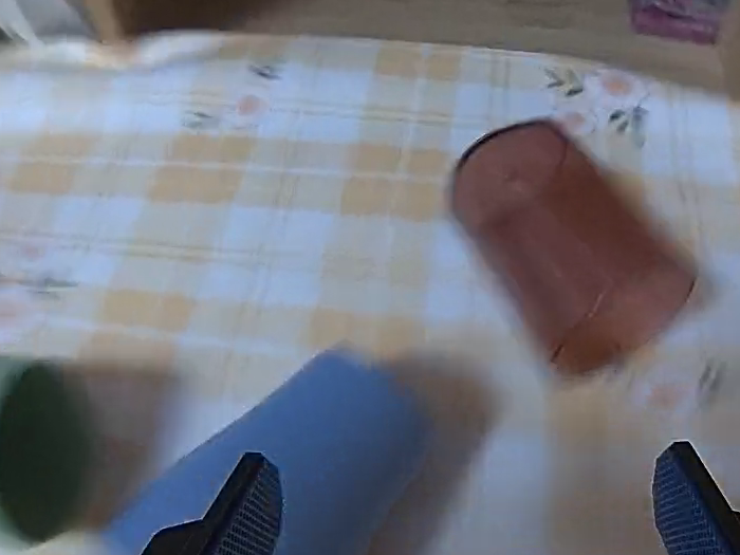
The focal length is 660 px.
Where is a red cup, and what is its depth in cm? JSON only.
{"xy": [592, 280], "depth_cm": 23.2}
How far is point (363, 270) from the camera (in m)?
0.29
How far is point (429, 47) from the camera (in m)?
0.38
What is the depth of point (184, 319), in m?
0.27
